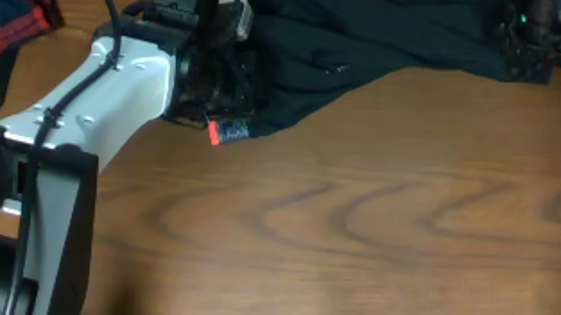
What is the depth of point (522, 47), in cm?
81.2
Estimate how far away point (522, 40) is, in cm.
81.4
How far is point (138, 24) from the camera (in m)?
0.673
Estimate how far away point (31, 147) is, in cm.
48.6
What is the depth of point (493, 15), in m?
0.828
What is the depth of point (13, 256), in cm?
47.8
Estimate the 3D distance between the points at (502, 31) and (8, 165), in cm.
51.2
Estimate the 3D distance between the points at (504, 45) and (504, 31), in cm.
1.6
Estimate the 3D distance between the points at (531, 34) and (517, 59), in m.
0.031
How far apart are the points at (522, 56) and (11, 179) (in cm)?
51.1
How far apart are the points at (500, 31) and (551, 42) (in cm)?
5.2
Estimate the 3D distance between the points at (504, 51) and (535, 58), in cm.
3.0
